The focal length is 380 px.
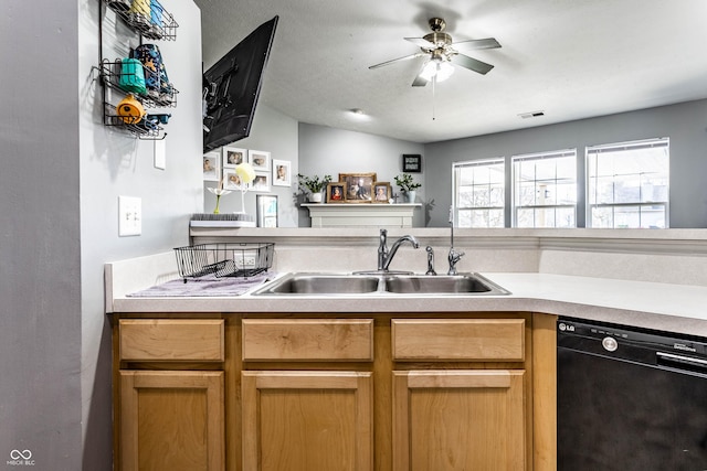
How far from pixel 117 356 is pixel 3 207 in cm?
51

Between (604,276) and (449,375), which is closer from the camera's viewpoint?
(449,375)

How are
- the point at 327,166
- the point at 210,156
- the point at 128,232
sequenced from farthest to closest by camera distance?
the point at 327,166 > the point at 210,156 > the point at 128,232

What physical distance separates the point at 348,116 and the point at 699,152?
166 inches

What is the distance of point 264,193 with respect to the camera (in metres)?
5.06

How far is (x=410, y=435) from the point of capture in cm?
117

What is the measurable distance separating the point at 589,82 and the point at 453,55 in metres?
1.90

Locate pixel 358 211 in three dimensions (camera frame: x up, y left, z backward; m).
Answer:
(0.36, -0.07, -5.70)

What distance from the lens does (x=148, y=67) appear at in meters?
1.22

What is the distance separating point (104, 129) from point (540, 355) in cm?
146

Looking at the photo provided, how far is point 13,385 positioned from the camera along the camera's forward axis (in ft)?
3.36

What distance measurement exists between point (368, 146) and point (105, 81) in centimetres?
510

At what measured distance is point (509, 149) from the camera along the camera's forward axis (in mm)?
5777

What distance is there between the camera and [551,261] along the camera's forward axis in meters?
1.69

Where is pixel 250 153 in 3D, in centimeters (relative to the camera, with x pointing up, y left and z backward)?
(104, 131, -485)

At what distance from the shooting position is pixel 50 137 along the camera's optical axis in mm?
1021

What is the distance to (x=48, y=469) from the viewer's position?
1021mm

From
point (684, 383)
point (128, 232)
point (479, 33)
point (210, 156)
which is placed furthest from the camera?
point (210, 156)

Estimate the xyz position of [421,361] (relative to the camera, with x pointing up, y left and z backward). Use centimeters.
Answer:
(-38, -21, -117)

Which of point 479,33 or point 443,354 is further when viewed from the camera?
point 479,33

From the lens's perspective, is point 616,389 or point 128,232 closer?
point 616,389

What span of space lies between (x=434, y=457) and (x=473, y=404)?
0.20 metres

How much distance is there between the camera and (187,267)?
5.30ft
